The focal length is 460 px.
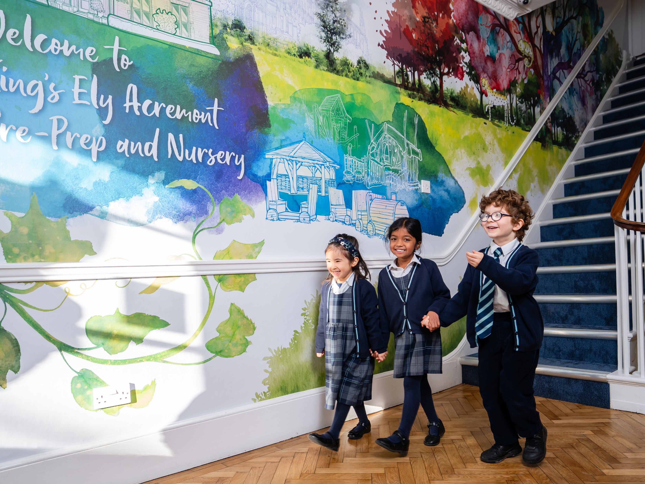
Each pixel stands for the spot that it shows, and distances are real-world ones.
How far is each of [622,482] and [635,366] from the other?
1177 mm

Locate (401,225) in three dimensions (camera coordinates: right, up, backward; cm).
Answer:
(38, 8, -219)

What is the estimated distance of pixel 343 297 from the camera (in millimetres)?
2214

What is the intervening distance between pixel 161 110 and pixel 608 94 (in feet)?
16.8

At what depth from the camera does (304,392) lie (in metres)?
2.33

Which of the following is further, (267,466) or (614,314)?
(614,314)

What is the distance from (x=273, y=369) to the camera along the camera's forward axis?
88.2 inches

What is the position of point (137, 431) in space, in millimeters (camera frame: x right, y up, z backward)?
(-734, -750, -1826)

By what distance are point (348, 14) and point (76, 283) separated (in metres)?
2.05

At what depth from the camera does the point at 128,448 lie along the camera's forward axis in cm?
179

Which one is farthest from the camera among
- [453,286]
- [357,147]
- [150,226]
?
[453,286]

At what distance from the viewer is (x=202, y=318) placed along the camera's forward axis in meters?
2.03

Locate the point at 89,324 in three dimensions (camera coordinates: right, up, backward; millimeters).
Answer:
(-878, -310, -1738)

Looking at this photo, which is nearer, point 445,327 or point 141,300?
point 141,300

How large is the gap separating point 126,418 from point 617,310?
253cm

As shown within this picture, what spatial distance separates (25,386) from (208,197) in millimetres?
986

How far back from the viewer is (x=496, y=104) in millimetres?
3650

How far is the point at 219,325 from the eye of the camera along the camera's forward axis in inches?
81.6

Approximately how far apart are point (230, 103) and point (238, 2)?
1.58ft

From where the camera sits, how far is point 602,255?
3.32 m

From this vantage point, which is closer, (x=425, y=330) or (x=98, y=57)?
(x=98, y=57)

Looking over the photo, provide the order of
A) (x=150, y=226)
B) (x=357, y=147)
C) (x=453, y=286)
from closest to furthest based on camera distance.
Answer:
1. (x=150, y=226)
2. (x=357, y=147)
3. (x=453, y=286)

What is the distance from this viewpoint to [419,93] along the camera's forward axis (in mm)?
3071
